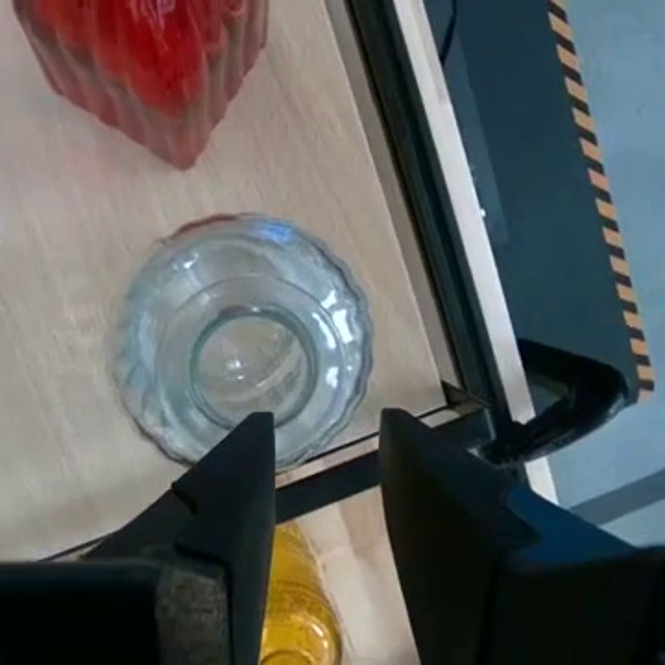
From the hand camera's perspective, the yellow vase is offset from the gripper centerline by 0.175 meters down.
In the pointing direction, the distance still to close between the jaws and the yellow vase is 0.125 meters.
